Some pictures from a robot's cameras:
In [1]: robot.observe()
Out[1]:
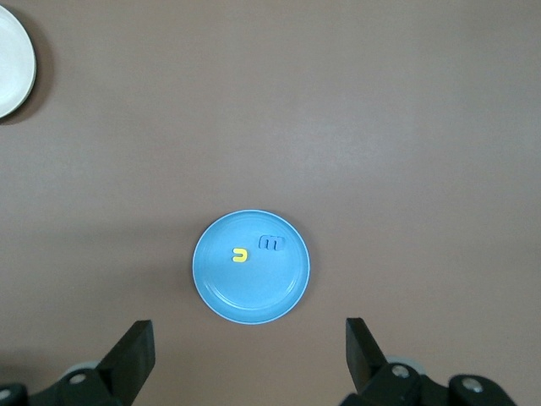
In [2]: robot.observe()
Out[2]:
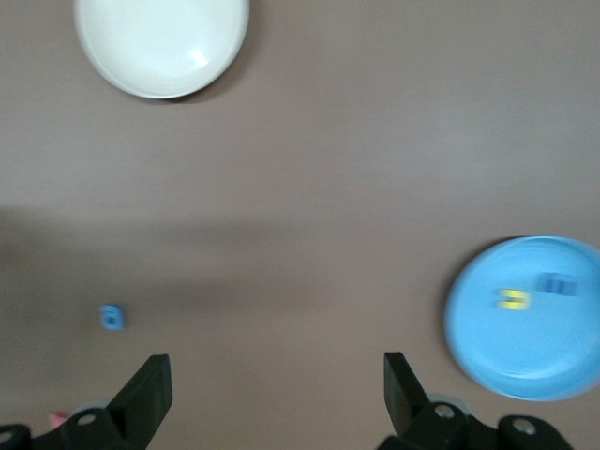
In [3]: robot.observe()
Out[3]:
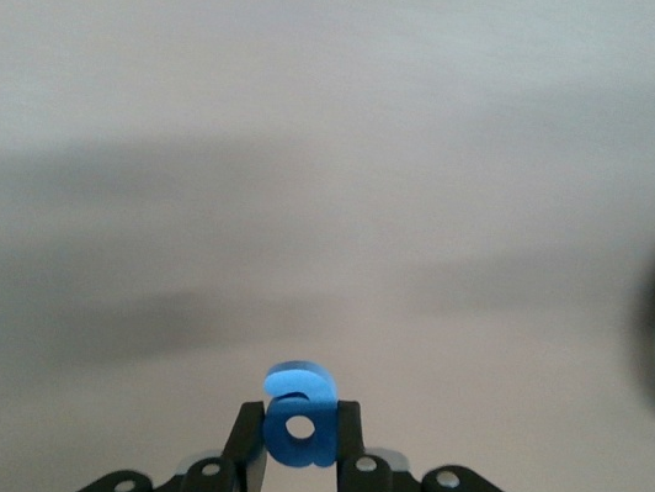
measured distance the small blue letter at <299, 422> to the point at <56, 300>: 7.9 inches
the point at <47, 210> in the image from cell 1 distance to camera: 22.3 inches
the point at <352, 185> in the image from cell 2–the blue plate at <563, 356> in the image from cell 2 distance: 13.0 inches
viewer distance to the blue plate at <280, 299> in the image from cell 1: 22.5 inches
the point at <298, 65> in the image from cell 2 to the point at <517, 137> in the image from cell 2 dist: 10.7 inches
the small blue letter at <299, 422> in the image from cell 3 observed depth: 6.3 inches
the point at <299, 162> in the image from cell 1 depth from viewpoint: 22.2 inches
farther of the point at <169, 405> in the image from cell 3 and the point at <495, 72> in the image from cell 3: the point at <169, 405> in the image from cell 3
